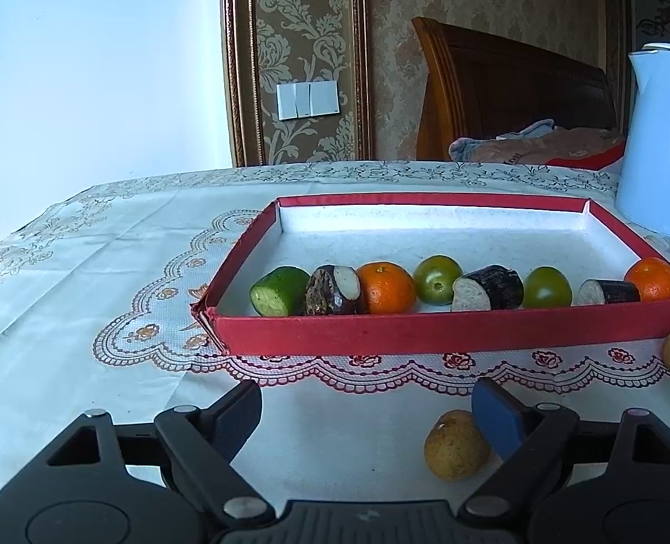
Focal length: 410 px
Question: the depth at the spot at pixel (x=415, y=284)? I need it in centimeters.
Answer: That's 26.3 cm.

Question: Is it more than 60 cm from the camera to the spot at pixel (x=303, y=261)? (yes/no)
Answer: no

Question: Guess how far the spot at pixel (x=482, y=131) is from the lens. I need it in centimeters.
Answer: I'd estimate 127.5 cm.

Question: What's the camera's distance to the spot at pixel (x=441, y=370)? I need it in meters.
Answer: Looks like 0.216 m.

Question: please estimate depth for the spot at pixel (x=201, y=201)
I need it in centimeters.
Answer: Looks like 52.1 cm.

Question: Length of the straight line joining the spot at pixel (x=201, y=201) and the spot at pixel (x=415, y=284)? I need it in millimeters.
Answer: 359 mm

